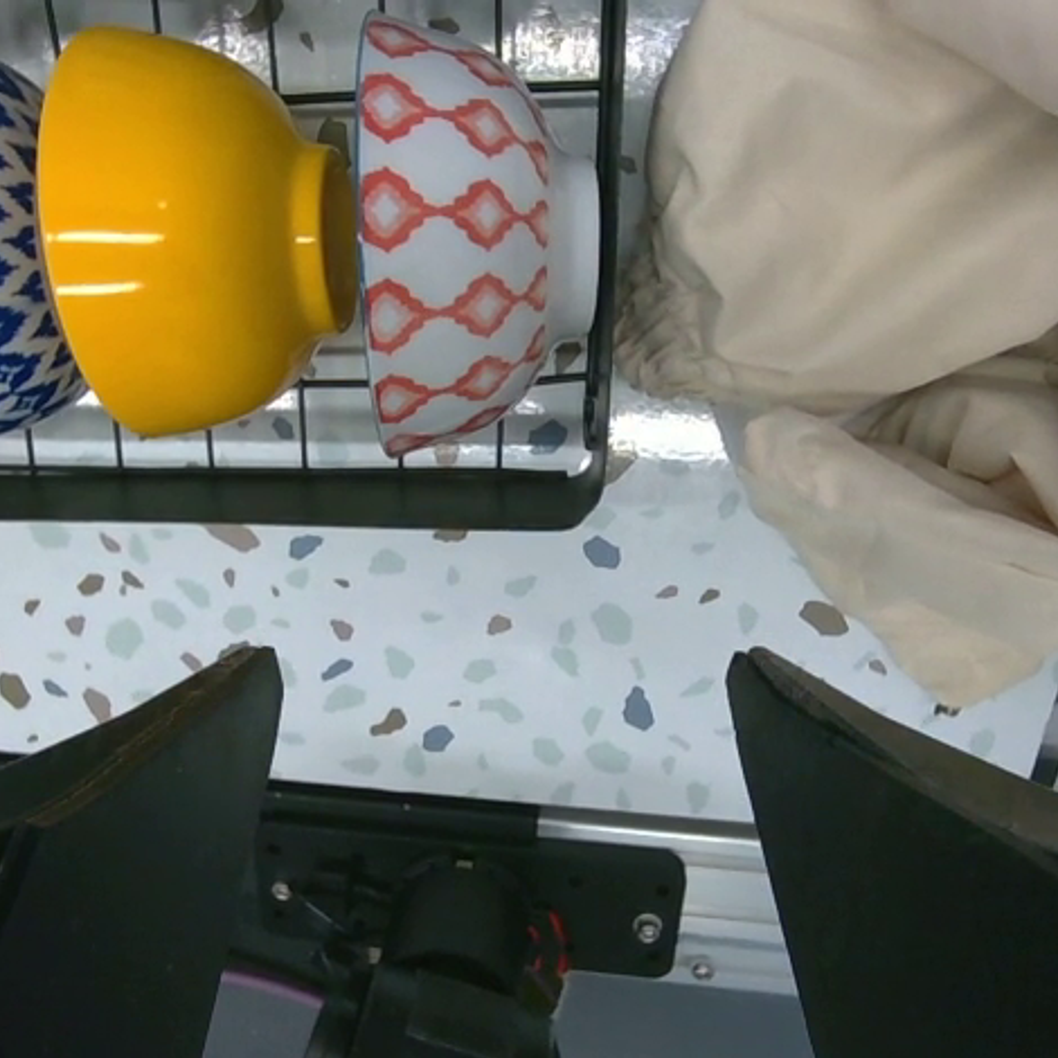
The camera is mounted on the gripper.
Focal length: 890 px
(1) In three-dimensional space, how far apart are the orange-yellow bowl near x=199, y=226 and the cream cloth near x=874, y=214? Answer in centimeters. Round it.
Solution: about 18cm
(2) How far is the reddish patterned bowl near x=478, y=212 from me, looking through this camera? Answer in centimeters. Round it.
Solution: about 20cm
(3) Whats the length of the reddish patterned bowl near x=478, y=212
Answer in centimeters. Round it.
Solution: about 9cm
(4) What is the depth value of the cream cloth near x=874, y=214? Answer in centimeters. Round it.
Solution: about 24cm
